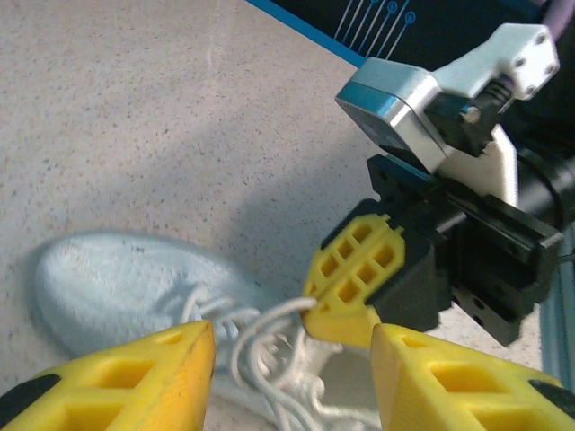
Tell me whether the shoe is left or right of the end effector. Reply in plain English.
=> Should be left.
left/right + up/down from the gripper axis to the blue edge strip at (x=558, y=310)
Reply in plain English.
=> Shift 293 millimetres to the right and 194 millimetres down.
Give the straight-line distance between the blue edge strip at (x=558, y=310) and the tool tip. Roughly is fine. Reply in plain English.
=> That's about 420 millimetres.
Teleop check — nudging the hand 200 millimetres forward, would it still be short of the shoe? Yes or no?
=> No.
